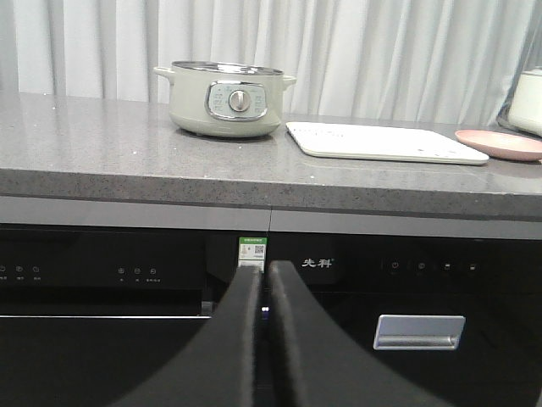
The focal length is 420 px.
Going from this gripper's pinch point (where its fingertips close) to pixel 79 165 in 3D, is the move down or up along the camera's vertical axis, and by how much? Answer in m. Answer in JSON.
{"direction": "up", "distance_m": 0.059}

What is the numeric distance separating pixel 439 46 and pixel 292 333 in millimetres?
1305

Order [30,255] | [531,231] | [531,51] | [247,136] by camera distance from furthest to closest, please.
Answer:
[531,51] → [247,136] → [531,231] → [30,255]

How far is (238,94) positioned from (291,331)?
2.417 ft

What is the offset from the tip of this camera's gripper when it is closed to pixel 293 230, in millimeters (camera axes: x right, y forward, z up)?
(53, 558, -43)

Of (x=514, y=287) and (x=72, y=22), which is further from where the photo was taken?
(x=72, y=22)

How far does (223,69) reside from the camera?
99.5cm

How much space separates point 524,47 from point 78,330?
1.343m

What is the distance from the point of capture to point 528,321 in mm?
778

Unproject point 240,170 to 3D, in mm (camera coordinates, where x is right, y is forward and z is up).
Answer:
(-32, 678, 24)

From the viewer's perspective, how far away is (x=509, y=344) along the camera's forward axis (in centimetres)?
79.4

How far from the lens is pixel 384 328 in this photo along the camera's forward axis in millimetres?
763

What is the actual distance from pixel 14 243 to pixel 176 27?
2.421ft

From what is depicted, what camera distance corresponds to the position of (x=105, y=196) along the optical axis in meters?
0.621

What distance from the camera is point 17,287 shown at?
2.163ft

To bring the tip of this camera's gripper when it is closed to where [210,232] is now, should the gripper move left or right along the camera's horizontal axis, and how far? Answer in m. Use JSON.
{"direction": "left", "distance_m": 0.080}

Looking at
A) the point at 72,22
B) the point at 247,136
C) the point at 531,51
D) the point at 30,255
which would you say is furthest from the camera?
the point at 531,51

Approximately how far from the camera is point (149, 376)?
2.406 feet

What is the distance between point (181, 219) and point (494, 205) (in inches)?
19.46

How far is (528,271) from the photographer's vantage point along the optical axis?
0.743m

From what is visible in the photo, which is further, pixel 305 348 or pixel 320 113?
pixel 320 113

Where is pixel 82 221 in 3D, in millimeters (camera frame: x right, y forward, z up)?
(-268, 634, -55)

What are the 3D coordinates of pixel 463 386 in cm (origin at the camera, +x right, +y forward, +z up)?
(40.0, 83.0, -39.6)

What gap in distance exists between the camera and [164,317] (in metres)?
0.678

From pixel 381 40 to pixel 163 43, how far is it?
0.617 m

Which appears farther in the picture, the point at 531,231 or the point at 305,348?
the point at 531,231

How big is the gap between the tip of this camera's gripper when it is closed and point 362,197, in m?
0.559
